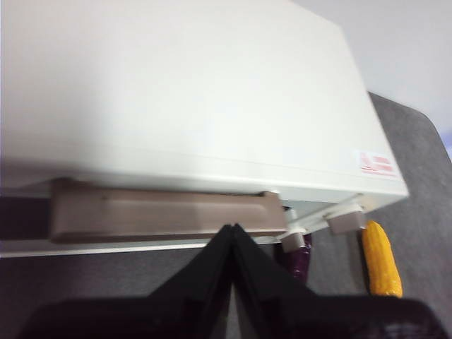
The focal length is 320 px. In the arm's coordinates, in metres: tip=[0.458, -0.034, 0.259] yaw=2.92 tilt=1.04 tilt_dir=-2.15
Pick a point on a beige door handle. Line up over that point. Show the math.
Beige door handle: pixel (163, 215)
Spot straight below the gripper: (193, 270)
Gap right in the picture ≈ -0.014 m
Gap up in the picture ≈ 0.030 m
Picture right, in the arm's axes = (cos(yaw), sin(yaw)) = (cos(2.92), sin(2.92)) = (-0.976, 0.220)
Picture up, in the arm's axes = (-sin(yaw), cos(yaw)) = (-0.220, -0.976)
Move = gap right * picture right + gap up * picture up = -0.014 * (-0.976, 0.220) + 0.030 * (-0.220, -0.976) = (0.007, -0.032) m
Goal = tip + move = (0.458, -0.034) + (0.007, -0.032) = (0.465, -0.066) m
Length of the move = sqrt(0.007^2 + (-0.032)^2) = 0.033 m
Lined up before the move (within 0.02 m)? 0.033 >= 0.02, so no
